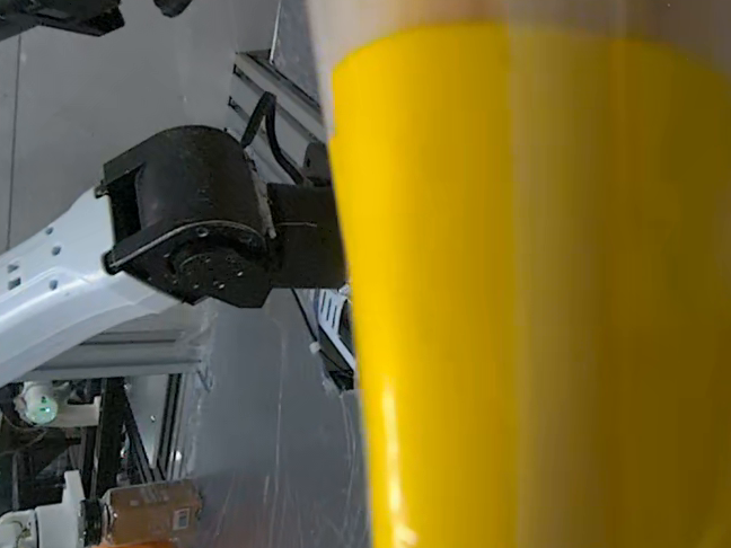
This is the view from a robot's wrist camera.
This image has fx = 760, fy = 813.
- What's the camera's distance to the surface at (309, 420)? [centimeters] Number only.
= 59.5
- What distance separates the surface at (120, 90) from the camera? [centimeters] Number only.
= 75.8
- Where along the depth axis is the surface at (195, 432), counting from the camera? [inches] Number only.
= 33.6
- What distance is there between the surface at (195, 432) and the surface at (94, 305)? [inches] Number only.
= 16.3
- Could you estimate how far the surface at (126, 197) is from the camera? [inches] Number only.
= 18.3
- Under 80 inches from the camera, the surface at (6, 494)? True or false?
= True
